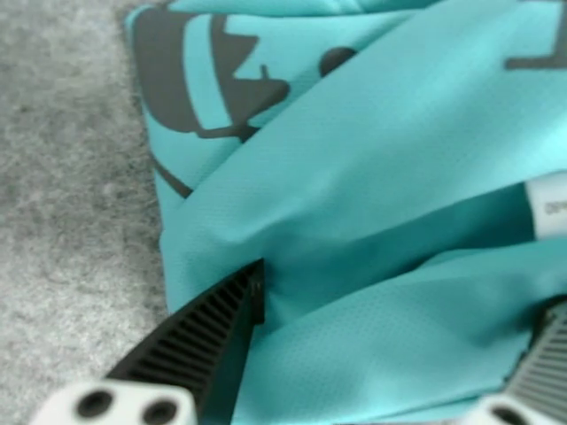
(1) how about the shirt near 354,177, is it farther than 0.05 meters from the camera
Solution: yes
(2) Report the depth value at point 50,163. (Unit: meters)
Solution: Approximately 0.138 meters.
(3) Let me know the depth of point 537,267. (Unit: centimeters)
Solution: About 9.1 centimeters.
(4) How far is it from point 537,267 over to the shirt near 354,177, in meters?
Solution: Roughly 0.046 meters in a straight line.
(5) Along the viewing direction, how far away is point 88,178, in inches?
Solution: That's 5.5 inches.
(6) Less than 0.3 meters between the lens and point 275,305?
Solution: yes
